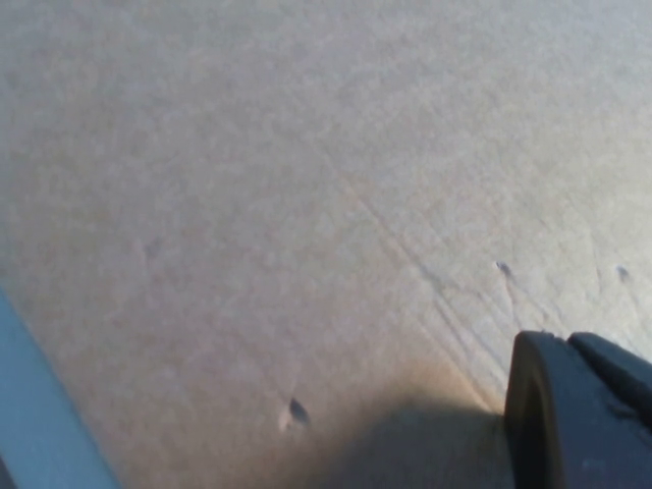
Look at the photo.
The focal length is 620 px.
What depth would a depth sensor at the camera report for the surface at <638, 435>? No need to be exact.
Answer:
3 in
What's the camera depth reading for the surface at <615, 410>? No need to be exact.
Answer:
3 in
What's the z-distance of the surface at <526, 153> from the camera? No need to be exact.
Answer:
5 in
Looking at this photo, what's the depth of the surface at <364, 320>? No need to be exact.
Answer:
4 in
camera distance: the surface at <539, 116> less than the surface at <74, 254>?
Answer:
no
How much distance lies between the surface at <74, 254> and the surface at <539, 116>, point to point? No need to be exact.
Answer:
4 in
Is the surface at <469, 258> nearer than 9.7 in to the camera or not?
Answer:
yes
